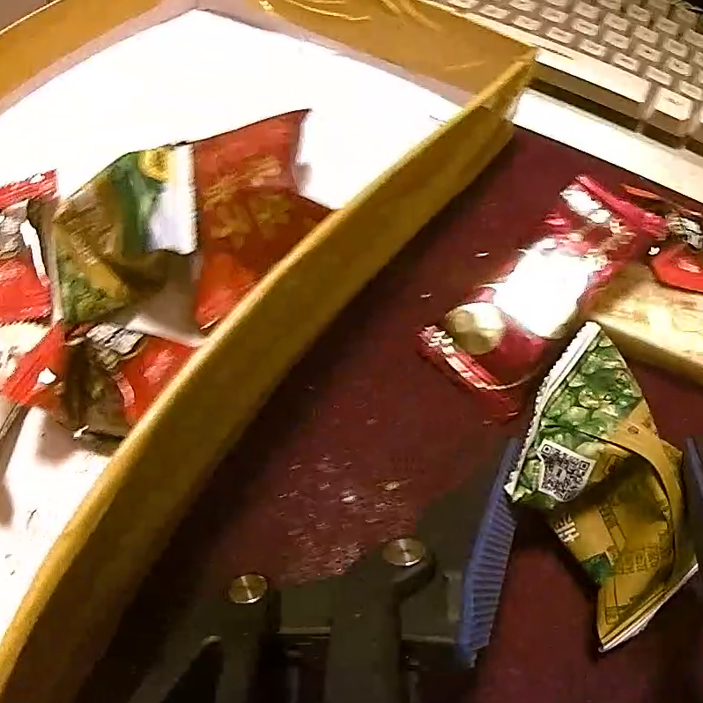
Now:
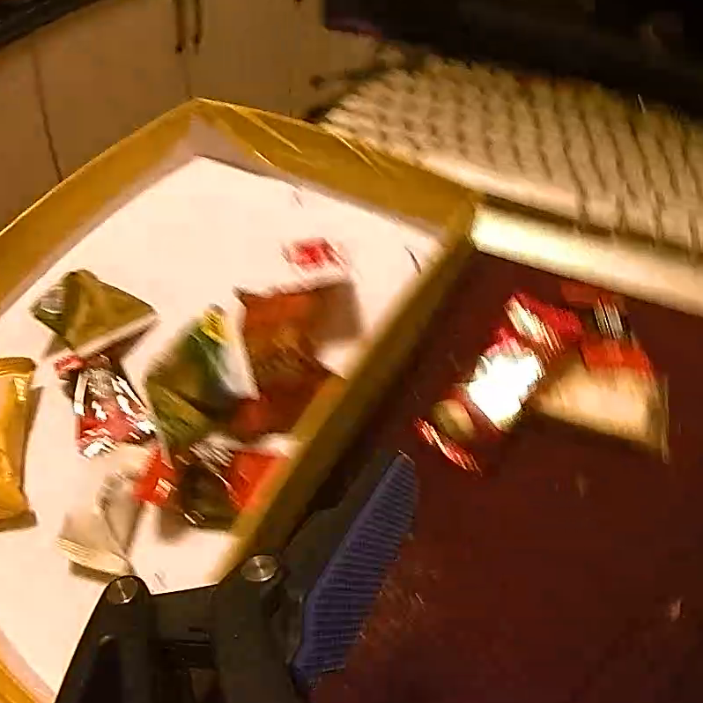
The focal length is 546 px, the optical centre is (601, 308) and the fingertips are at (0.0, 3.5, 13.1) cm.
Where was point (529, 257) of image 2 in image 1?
[582, 149]
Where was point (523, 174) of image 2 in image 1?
[582, 60]
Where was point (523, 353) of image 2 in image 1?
[580, 249]
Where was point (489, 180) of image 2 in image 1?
[543, 54]
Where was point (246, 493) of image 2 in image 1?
[145, 402]
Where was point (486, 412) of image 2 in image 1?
[525, 320]
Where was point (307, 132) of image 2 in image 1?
out of view
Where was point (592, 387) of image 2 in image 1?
[664, 303]
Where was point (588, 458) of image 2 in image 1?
[656, 391]
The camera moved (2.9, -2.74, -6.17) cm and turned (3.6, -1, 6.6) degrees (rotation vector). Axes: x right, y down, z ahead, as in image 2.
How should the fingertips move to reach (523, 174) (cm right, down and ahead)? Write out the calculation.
Match in image 1: (582, 60)
Lens distortion: too large to triangulate
Estimated depth ≈ 32.7 cm
Right of the camera ≈ -4.8 cm
Down from the camera ≈ -8.2 cm
From the fingertips = (right, down, depth) - fingertips = (-4.8, -8.2, 32.7) - (0.0, 3.5, 13.1) = (-4.8, -11.7, 19.6) cm
Would the fingertips close on that exact spot? no
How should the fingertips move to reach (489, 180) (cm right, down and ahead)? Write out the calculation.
Match in image 1: (543, 54)
Lens distortion: too large to triangulate
Estimated depth ≈ 31.7 cm
Right of the camera ≈ -6.8 cm
Down from the camera ≈ -7.7 cm
From the fingertips = (right, down, depth) - fingertips = (-6.8, -7.7, 31.7) - (0.0, 3.5, 13.1) = (-6.8, -11.2, 18.6) cm
Would the fingertips close on that exact spot? no
